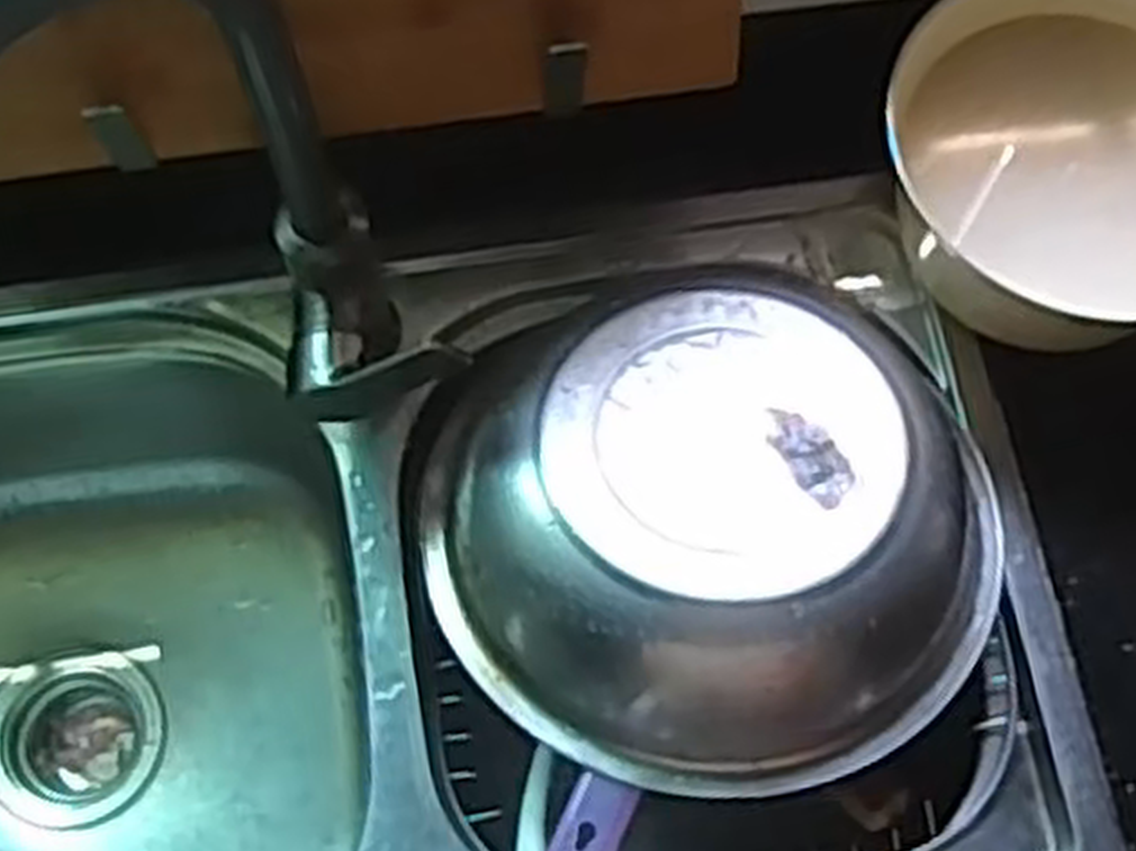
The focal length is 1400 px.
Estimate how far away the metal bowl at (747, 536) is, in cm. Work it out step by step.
Endpoints: (419, 540), (1002, 540)
Real span ≈ 27.7 cm
Span in pixels = 1002 − 419 = 583 px
Distance = focal length × real span ÷ span in pixels = 1400 × 27.7 ÷ 583 = 66.5 cm
